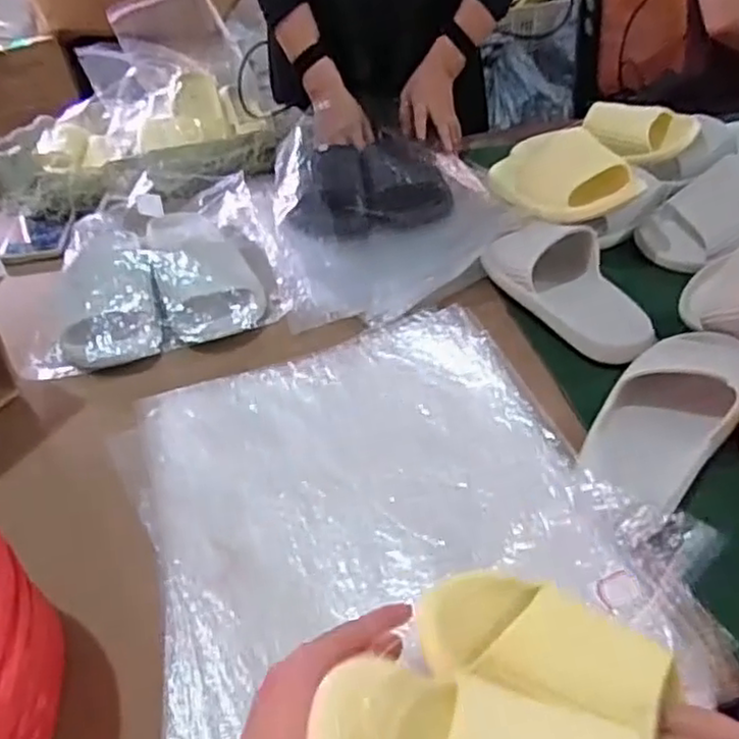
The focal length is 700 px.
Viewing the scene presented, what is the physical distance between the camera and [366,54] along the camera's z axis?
3.896 feet

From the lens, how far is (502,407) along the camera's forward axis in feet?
2.025

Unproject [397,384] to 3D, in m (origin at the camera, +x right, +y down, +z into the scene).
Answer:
(0.026, 0.014, 0.645)

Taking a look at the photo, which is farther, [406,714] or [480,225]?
[480,225]

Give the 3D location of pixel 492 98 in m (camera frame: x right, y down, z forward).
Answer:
(0.476, -1.038, 2.748)

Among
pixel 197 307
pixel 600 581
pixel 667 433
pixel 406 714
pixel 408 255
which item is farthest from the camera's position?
pixel 408 255

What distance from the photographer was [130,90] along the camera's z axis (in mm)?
1410

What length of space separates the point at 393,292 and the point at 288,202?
25.1 centimetres

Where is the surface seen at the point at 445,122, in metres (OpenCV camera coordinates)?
(0.119, -0.379, 1.105)

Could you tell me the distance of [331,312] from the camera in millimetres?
810

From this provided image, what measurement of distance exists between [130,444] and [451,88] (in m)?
0.812

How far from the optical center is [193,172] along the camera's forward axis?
1074mm

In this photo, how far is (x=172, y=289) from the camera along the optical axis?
31.66 inches

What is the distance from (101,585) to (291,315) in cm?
36.7

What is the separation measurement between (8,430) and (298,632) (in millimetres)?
398

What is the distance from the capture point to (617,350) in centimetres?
69.0

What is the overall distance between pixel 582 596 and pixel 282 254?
0.605 meters

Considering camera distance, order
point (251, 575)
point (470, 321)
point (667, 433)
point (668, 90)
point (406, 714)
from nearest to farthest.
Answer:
point (406, 714) → point (251, 575) → point (667, 433) → point (470, 321) → point (668, 90)

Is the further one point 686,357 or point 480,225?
point 480,225

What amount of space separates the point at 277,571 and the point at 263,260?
50.6cm

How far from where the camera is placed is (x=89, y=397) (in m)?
0.750

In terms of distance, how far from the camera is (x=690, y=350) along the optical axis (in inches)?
25.47

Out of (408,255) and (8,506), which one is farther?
(408,255)
